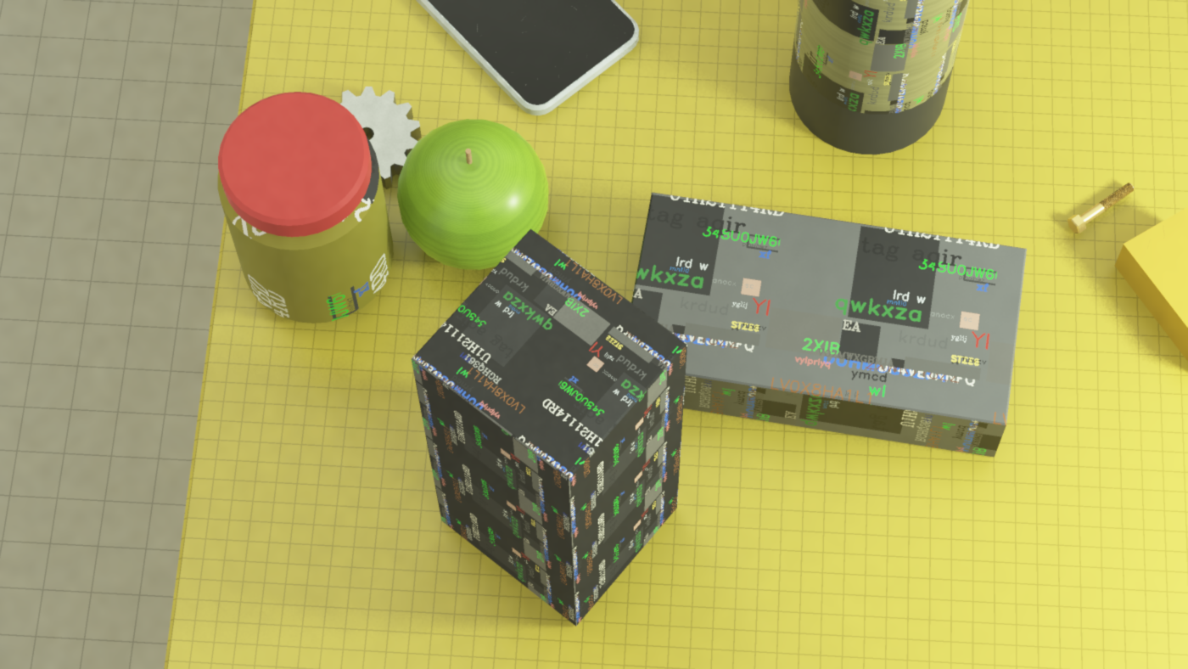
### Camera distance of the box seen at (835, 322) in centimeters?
113.2

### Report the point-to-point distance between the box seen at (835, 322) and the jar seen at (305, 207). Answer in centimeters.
24.1

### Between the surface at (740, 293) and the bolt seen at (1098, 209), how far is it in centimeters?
18.4

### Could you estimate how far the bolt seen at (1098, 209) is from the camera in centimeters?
119.2

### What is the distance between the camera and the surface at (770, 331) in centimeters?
113.1

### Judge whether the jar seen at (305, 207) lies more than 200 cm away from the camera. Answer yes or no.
No

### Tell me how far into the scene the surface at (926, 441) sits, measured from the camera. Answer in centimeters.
114.5

